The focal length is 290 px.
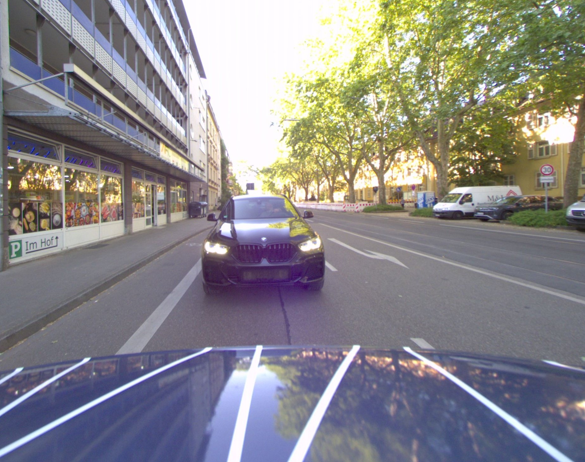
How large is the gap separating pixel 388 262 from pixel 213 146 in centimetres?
3859

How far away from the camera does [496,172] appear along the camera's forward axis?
1303 inches

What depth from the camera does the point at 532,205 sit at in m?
19.1

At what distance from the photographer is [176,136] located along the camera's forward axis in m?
19.4

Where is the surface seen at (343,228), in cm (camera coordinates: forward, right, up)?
(1631, 263, 19)

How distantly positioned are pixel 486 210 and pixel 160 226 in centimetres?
1979

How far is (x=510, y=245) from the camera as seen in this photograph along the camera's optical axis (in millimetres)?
10489

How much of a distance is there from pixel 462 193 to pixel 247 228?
21137mm

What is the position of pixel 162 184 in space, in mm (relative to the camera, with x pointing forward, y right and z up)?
(17001, -8260, 2899)

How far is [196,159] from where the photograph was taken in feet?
88.8

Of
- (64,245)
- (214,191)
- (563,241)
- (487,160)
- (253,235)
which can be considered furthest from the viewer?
(214,191)

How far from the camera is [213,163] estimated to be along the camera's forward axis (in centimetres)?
4045

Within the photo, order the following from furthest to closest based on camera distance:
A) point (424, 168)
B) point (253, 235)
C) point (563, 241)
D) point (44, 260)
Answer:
point (424, 168) > point (563, 241) > point (44, 260) > point (253, 235)

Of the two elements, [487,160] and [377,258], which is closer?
[377,258]

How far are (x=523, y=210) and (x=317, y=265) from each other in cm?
1946

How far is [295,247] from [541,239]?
11.8m

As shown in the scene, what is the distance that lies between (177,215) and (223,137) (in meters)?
39.4

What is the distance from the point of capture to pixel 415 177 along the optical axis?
49152 mm

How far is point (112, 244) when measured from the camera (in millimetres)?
9698

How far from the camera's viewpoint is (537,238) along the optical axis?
40.1 feet

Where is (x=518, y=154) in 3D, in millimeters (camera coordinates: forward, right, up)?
(30229, 21705, 7598)

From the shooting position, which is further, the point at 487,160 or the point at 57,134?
the point at 487,160

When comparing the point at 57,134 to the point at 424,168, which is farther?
the point at 424,168
